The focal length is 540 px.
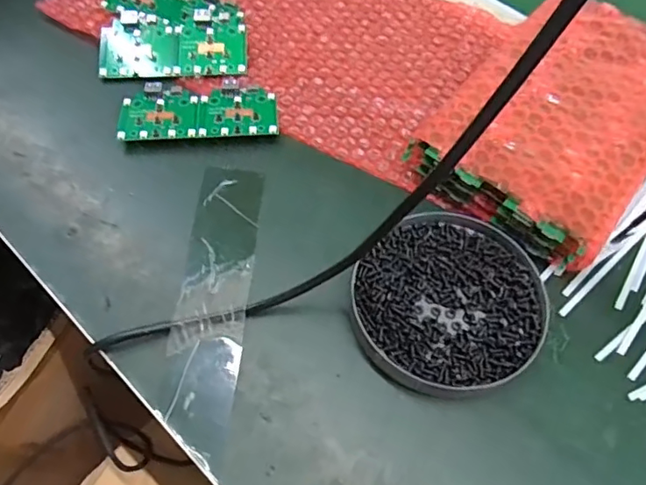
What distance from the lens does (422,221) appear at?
0.36m

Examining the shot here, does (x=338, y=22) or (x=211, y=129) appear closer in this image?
(x=211, y=129)

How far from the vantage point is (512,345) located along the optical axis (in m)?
0.32

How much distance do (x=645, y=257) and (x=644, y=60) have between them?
0.485ft

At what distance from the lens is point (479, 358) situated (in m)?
0.31

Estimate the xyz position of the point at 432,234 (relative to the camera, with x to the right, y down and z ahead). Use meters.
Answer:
(0.069, -0.004, 0.354)

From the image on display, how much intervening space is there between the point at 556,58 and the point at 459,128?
3.96 inches

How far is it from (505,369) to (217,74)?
303 mm

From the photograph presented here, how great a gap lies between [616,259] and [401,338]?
0.533 ft

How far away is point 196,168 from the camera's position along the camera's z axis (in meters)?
0.39

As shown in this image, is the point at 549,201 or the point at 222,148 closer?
the point at 549,201

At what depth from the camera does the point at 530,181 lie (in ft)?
1.15

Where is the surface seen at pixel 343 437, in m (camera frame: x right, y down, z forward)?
(0.011, 0.109, 0.298)

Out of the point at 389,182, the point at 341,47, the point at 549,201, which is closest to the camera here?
the point at 549,201

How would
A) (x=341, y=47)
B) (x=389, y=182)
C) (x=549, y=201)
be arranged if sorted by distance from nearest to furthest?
(x=549, y=201) < (x=389, y=182) < (x=341, y=47)

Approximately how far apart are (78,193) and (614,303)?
361 millimetres

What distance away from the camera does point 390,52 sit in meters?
0.45

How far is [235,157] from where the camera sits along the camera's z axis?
397 millimetres

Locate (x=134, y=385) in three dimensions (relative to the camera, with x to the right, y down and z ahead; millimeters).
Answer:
(-111, 84, 304)

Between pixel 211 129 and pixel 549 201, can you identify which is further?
pixel 211 129

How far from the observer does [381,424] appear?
303mm

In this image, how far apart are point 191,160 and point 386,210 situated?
14.6 centimetres

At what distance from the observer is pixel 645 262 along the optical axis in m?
0.37
